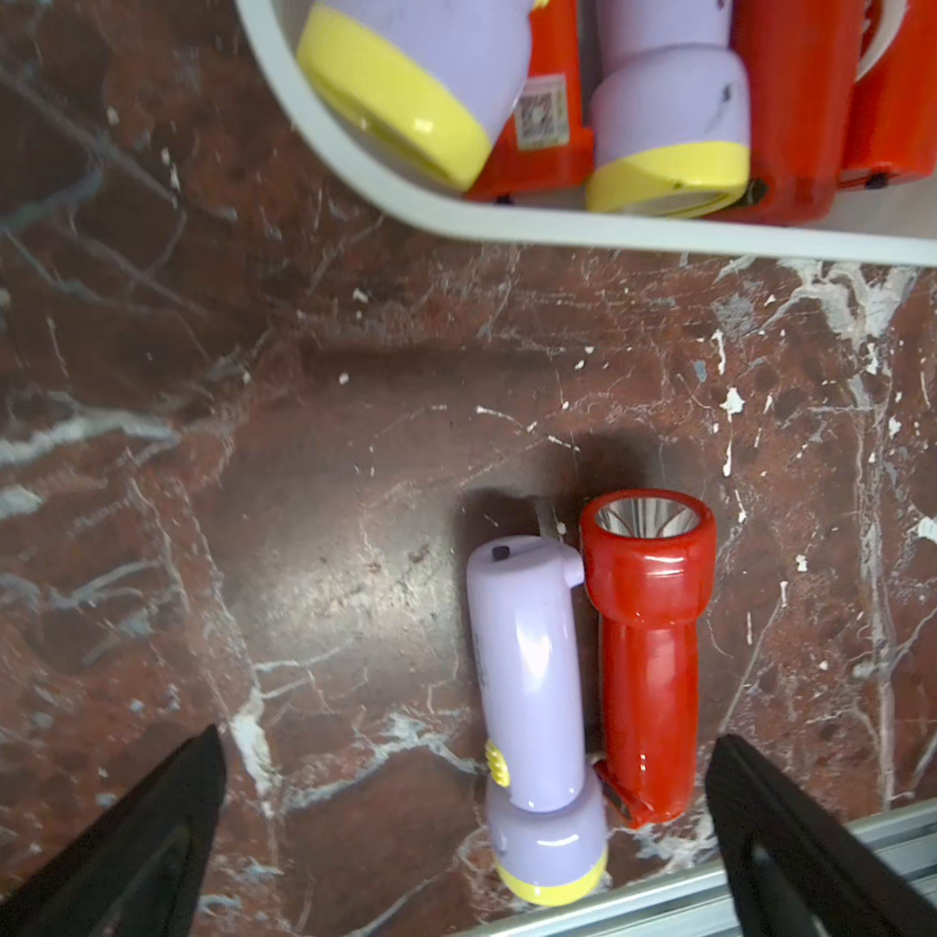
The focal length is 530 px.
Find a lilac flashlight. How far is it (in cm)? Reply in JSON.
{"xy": [546, 821], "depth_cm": 18.6}
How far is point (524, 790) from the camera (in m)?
0.185
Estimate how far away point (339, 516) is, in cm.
18.7
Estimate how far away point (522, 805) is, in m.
0.187
